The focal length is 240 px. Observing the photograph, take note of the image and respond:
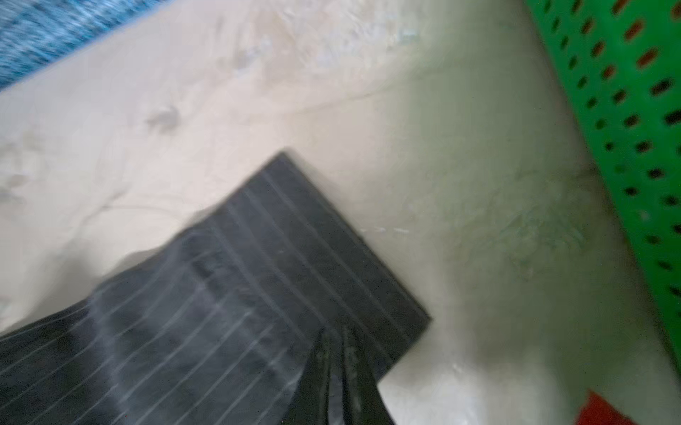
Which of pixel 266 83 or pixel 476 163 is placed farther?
pixel 266 83

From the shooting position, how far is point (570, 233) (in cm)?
9.5

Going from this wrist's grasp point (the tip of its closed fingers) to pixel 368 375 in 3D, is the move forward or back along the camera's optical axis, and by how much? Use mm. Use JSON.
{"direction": "back", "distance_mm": 25}

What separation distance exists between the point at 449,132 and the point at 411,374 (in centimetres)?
10.0

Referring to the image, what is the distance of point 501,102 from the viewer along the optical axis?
10.5 centimetres

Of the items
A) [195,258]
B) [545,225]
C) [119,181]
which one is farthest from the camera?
[119,181]

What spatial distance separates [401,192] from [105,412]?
0.548 feet

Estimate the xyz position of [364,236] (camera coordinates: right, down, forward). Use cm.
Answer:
(1.3, 1.2, 11.1)

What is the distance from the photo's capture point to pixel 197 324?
114 mm

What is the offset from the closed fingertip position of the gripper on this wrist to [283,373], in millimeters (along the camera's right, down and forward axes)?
(-23, 17, 12)

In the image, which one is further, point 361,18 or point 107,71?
point 107,71

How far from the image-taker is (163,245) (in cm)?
13.2

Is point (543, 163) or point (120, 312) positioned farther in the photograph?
point (120, 312)

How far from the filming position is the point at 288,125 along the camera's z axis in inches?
4.89

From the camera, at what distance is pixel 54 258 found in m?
0.146

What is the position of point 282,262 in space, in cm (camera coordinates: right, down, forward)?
(-2.5, 2.3, 11.2)

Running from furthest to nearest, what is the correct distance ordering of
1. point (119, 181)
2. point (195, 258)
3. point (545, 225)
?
point (119, 181)
point (195, 258)
point (545, 225)

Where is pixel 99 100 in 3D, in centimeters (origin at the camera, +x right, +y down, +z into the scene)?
(-15.1, -6.6, 15.2)

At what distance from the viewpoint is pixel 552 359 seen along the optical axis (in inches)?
3.64

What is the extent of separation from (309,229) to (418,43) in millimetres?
98

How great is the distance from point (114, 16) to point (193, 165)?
14.5 centimetres

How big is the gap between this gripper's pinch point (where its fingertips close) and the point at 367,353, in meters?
0.018

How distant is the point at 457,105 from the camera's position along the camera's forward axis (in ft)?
0.356

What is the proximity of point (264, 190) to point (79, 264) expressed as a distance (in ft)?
0.408

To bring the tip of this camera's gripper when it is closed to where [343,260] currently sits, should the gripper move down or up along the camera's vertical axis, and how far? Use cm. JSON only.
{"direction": "up", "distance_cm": 2.9}

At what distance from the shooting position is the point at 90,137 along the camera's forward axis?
151 mm

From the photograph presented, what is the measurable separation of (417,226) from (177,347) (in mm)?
123
